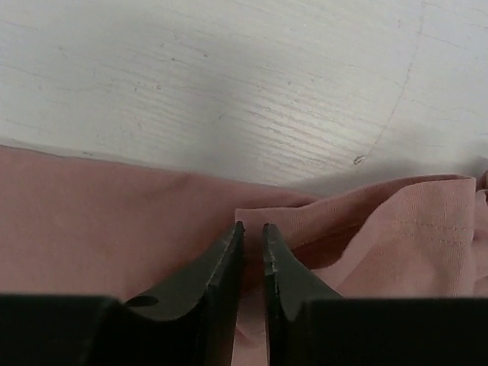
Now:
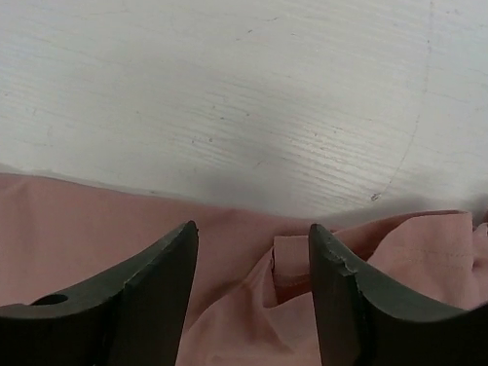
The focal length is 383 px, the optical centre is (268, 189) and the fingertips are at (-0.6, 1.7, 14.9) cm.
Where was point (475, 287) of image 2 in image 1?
[473, 264]
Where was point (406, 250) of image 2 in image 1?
[396, 223]
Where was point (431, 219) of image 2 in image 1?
[428, 186]
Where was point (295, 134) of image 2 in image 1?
[265, 83]
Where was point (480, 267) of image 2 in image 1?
[478, 240]
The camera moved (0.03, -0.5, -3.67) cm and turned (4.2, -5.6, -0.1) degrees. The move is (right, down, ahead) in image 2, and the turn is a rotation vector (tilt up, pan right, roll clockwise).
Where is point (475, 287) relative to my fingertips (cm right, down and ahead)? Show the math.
In image 1: (473, 264)
Lens distortion: small
Without the rotation = (473, 264) rotated by (-4.2, 5.6, 0.1) degrees = (528, 300)
Shift in x = 528 − 475 = 53 px
Pixels from centre = 528 − 268 = 260 px
Depth = (focal length × move right − pixels from centre × move ahead) ÷ shift = (383 × 0.03 − 260 × (-3.67)) ÷ 53 = (11.49 − (-954.2)) ÷ 53 = 965.69 ÷ 53 = 18.2 cm
Right of the camera ≈ 10.0 cm
Down from the camera ≈ 4.7 cm
Offset = (right, down, depth) − fingertips = (10.0, 4.7, 18.2) − (-0.6, 1.7, 14.9) = (10.6, 3.0, 3.3) cm
Between the fingers? no
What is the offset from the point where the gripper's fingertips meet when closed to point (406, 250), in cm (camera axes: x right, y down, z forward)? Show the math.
In image 1: (396, 223)
Lens distortion: small
Without the rotation = (396, 223) rotated by (-4.2, 5.6, 0.1) degrees = (441, 254)
Shift in x = 441 − 406 = 35 px
Pixels from centre = 441 − 268 = 173 px
Depth = (focal length × move right − pixels from centre × move ahead) ÷ shift = (383 × 0.03 − 173 × (-3.67)) ÷ 35 = (11.49 − (-634.91)) ÷ 35 = 646.4 ÷ 35 = 18.5 cm
Right of the camera = (x − centre x) × depth ÷ focal length = (406 − 268) × 18.5 ÷ 383 = 6.7 cm
Down from the camera = (y − centre y) × depth ÷ focal length = (250 − 189) × 18.5 ÷ 383 = 2.9 cm
Offset = (right, down, depth) − fingertips = (6.7, 2.9, 18.5) − (-0.6, 1.7, 14.9) = (7.3, 1.2, 3.6) cm
Between the fingers? no
